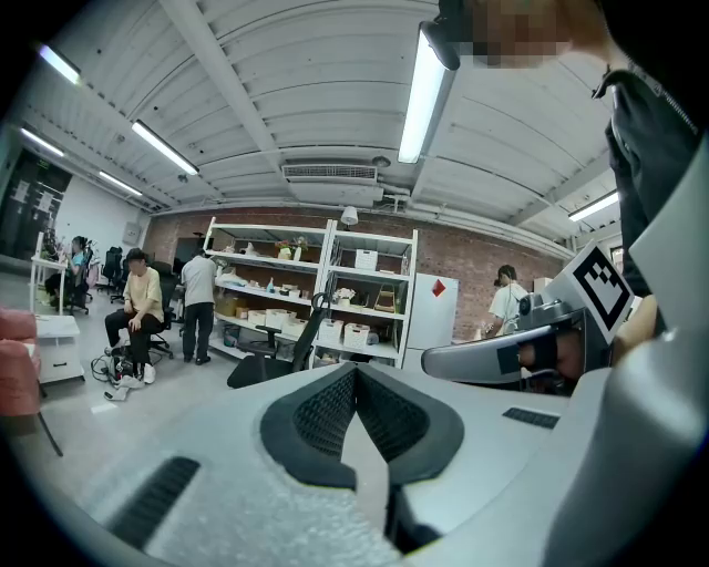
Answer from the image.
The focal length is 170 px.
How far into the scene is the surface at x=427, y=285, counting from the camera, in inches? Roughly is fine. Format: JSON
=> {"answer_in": 71}
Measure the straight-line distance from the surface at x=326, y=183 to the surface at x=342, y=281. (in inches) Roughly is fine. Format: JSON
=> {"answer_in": 56}
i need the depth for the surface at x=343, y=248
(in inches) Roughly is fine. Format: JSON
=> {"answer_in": 96}
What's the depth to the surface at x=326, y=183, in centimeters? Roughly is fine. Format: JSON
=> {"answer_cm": 211}
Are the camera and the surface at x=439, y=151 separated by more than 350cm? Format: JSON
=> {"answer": false}
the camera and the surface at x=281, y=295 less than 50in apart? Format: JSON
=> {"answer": false}
